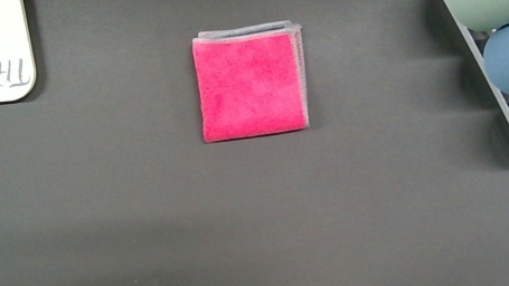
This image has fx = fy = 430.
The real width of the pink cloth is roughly five inches.
